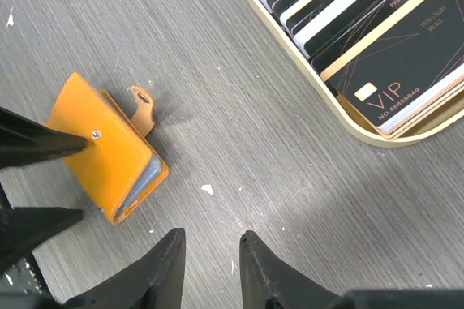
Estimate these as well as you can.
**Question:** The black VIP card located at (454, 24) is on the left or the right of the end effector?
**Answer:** right

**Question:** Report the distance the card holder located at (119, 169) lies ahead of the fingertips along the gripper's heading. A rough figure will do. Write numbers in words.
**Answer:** eleven centimetres

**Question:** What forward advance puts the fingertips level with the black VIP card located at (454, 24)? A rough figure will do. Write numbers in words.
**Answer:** eleven centimetres

